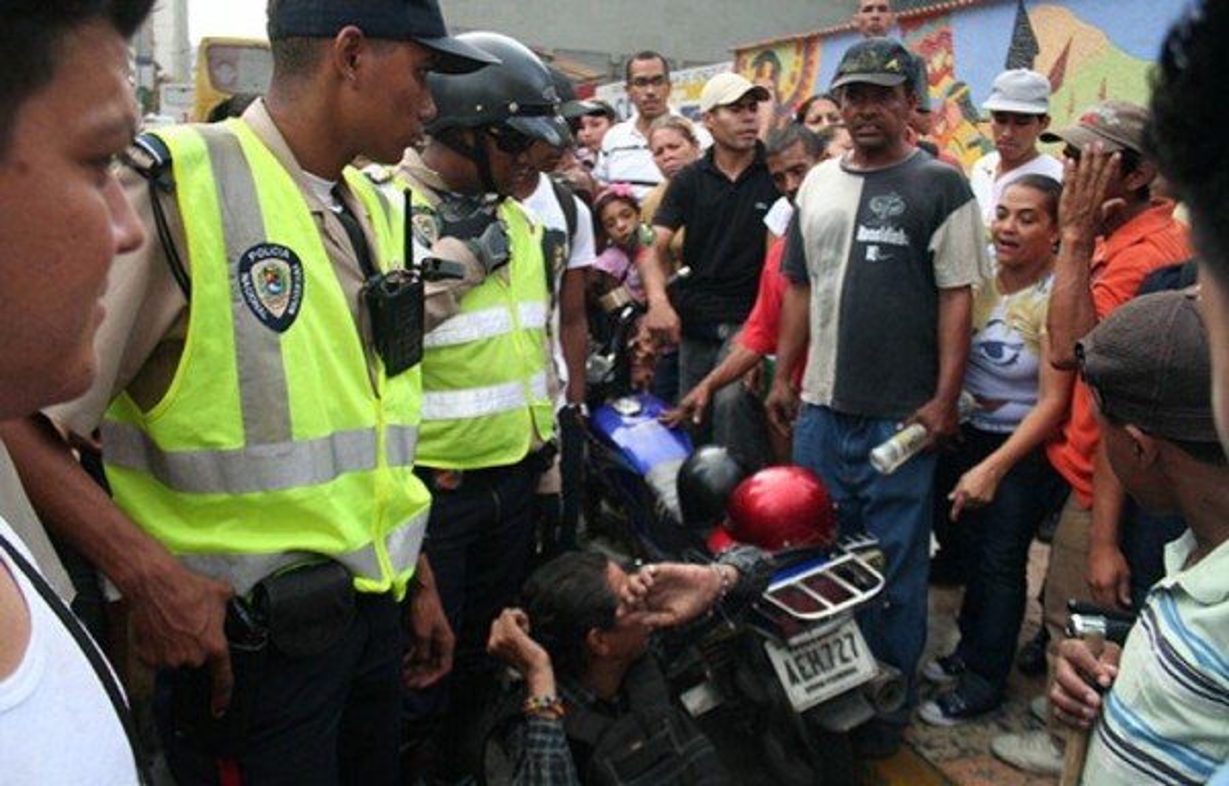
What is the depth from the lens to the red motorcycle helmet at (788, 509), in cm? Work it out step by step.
Edges: (726, 511), (835, 511)
Real span across the line of sight ≈ 33.2 cm
Span in the image = 835 − 726 = 109 px
Focal length ≈ 970 px
Depth = focal length × real span / span in the image = 970 × 33.2 / 109 = 295.4 cm
